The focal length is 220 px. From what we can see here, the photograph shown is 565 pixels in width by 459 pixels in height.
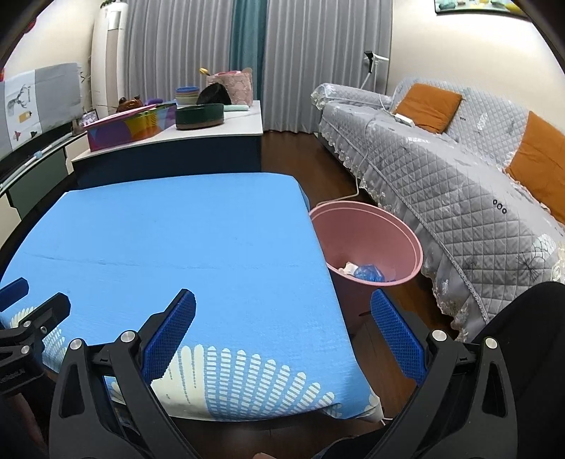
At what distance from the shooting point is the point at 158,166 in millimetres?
458

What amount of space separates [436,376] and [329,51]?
2.526 m

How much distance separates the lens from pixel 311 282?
0.263 metres

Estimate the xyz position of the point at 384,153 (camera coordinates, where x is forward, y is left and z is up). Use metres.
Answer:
(0.799, -0.431, 0.330)

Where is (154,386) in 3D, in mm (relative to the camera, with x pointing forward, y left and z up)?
(141, 122, -148)

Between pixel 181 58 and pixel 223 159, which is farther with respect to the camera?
pixel 181 58

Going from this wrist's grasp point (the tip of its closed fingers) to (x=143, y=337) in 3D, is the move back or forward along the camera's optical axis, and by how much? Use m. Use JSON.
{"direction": "back", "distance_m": 0.065}

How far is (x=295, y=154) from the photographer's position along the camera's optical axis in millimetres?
1614

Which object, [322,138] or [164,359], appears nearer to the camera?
[164,359]

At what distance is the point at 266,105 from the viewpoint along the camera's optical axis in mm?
1997

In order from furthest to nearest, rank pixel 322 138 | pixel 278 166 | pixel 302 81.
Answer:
pixel 302 81 → pixel 322 138 → pixel 278 166

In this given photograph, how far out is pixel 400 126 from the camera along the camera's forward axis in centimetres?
89.3

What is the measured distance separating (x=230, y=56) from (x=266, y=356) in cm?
236.4

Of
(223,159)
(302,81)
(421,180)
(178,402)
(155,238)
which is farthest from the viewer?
(302,81)

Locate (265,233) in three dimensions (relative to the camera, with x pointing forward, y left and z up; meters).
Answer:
(0.331, 0.026, -0.003)

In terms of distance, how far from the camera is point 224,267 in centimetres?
27.4

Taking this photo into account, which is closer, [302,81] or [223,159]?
[223,159]

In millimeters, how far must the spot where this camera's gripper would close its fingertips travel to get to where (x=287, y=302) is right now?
118

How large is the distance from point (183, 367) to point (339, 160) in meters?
1.395

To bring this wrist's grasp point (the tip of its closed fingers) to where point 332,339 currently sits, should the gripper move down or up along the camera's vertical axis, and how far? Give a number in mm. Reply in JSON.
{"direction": "down", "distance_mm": 75}

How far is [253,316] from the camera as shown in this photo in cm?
22.1

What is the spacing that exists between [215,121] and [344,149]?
0.921m

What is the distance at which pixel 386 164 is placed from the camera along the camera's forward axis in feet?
2.608

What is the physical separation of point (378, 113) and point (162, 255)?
1.585 meters

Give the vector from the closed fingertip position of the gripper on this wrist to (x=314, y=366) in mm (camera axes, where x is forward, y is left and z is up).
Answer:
(49, -30, -93)

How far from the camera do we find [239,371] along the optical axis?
169 millimetres

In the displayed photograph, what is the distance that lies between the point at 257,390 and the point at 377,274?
1.217ft
